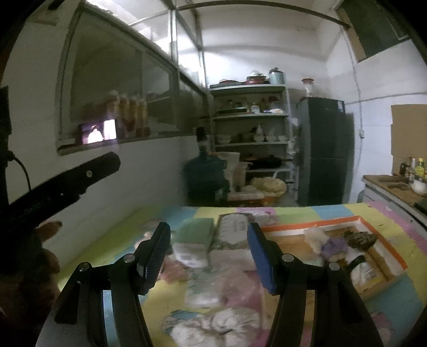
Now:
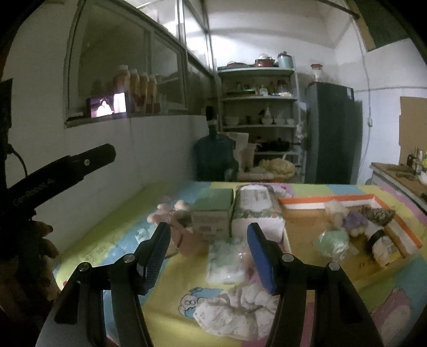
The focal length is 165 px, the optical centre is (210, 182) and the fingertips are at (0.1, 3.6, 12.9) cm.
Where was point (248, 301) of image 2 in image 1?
[220, 325]
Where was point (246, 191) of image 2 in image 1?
[226, 222]
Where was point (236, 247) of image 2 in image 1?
[213, 275]
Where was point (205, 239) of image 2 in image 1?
[186, 267]
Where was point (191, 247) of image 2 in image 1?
[172, 273]
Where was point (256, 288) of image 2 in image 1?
[228, 314]
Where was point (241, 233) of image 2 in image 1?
[219, 262]
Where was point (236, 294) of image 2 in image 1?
[209, 318]
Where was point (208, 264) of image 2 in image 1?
[187, 290]
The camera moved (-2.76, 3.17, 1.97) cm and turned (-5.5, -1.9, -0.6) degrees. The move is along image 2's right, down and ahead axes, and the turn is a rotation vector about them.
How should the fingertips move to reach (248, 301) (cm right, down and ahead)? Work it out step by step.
Same point in image 1: (220, 325)
Lens distortion: too large to triangulate
Depth ≈ 14.1 cm
Right of the camera ≈ 4.2 cm
Down from the camera ≈ 13.0 cm
From the fingertips = (right, down, depth) − fingertips = (4.2, 13.0, 14.1) − (0.1, 3.6, 12.9) = (4.1, 9.4, 1.2) cm
Between the fingers? no
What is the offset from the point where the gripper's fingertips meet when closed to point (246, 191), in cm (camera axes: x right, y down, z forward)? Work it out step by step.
Same point in image 1: (226, 222)
Lens distortion: small
With the camera's turn undone = (226, 222) rotated by (5.5, 1.9, 0.6) degrees = (231, 206)
Parallax in x = 231 − 246 = -15 px
Pixels from centre = 231 − 210 = 21 px
Depth = (focal length × move right − pixels from centre × move ahead) ÷ parallax = (165 × (-2.76) − 21 × 1.97) ÷ (-15) = (-455.4 − 41.37) ÷ (-15) = -496.77 ÷ (-15) = 33.1 cm
Right of the camera ≈ 7.4 cm
Down from the camera ≈ 1.9 cm
From the fingertips = (right, down, depth) − fingertips = (7.4, 1.9, 33.1) − (0.1, 3.6, 12.9) = (7.3, -1.7, 20.2) cm
Between the fingers? no
